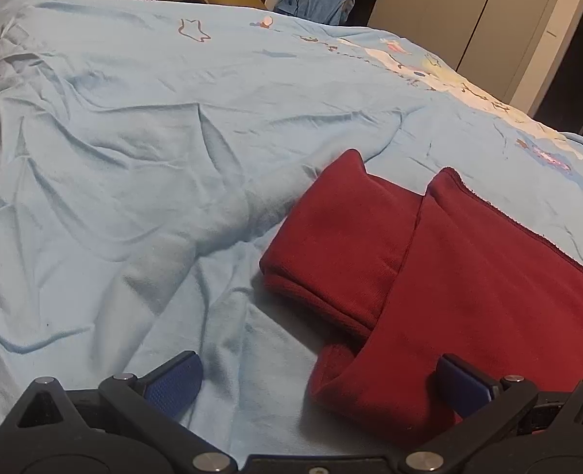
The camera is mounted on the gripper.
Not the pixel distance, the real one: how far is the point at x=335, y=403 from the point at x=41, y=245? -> About 6.2 inches.
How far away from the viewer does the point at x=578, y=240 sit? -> About 14.6 inches.
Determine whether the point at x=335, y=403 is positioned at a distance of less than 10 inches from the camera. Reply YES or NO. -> YES.
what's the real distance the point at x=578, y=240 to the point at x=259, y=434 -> About 18.4 inches.
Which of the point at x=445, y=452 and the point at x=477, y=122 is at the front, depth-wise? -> The point at x=445, y=452.
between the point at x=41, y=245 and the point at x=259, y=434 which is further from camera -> The point at x=41, y=245.
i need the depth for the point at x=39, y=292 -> About 5.4 inches.
